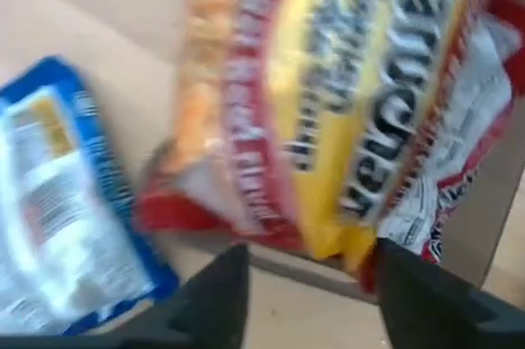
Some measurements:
**Question:** to point at the blue packet at (51, 265) how must the gripper move in left right and up down
(in centimeters)
**Answer:** left 13.0 centimetres / down 4.5 centimetres

**Question:** Along the tool's pointing axis, how far past the tip is the blue packet at (51, 265) in centimeters?
**Answer:** 7.0 centimetres

